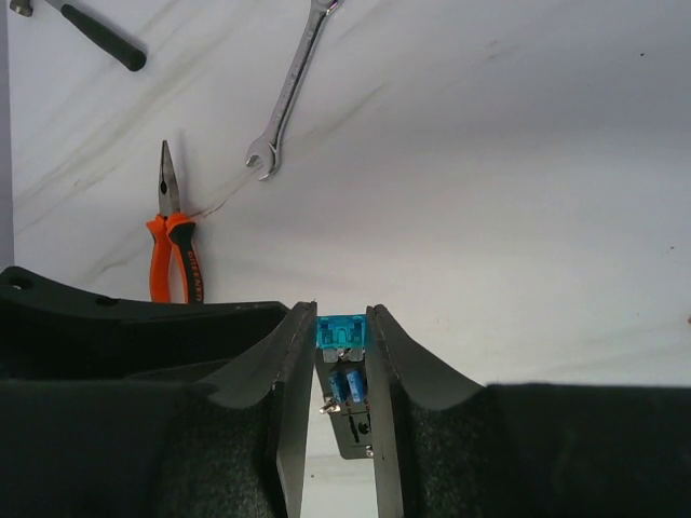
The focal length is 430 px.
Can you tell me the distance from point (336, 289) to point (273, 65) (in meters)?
0.180

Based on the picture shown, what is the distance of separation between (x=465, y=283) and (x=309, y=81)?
0.606 feet

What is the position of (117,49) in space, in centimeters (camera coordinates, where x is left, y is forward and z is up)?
(22.6, 41.0, 20.8)

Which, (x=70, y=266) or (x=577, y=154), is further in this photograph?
(x=70, y=266)

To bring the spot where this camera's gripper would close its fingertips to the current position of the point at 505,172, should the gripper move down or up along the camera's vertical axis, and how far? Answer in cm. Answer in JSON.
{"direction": "up", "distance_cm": 7.0}

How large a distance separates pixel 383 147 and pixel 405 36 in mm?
71

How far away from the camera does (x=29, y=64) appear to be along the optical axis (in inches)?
20.84

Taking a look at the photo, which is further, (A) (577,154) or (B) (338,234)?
(B) (338,234)

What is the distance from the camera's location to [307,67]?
1.022 feet

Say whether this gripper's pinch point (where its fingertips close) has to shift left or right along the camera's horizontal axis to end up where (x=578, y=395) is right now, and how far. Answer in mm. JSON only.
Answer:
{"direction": "right", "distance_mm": 24}

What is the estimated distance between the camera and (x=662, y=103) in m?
0.207

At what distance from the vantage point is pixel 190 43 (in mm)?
374

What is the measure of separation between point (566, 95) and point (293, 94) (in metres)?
0.187

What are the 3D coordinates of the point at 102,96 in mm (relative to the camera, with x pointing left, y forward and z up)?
(266, 452, 178)

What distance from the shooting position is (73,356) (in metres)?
0.157

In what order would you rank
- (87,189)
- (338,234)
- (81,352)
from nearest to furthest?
1. (81,352)
2. (338,234)
3. (87,189)

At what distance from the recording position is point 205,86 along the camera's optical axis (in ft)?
1.208

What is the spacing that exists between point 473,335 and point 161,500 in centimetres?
25.4

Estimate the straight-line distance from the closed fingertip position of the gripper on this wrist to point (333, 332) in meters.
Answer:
0.008

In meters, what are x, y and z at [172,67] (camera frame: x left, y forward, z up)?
(0.163, 0.389, 0.180)

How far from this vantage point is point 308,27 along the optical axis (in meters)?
0.305

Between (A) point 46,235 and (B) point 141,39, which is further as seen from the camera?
(A) point 46,235

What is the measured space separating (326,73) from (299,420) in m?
0.277

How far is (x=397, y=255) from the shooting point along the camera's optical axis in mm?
287

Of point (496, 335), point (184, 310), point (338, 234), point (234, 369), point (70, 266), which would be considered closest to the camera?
point (234, 369)

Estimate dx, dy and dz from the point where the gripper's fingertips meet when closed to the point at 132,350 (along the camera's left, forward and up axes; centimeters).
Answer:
(7.7, 1.3, -1.6)

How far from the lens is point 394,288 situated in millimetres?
290
